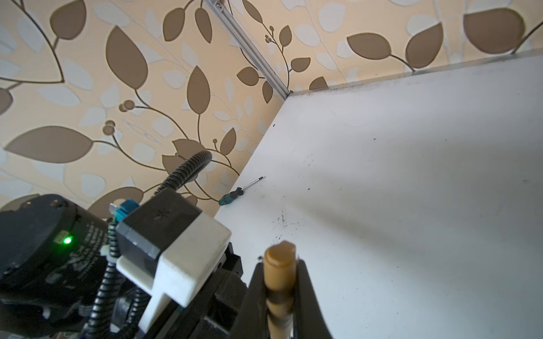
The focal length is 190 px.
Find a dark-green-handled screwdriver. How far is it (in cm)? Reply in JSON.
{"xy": [230, 197], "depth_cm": 67.2}
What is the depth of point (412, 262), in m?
0.282
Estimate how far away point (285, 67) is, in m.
0.754
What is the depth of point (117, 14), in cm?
53.6
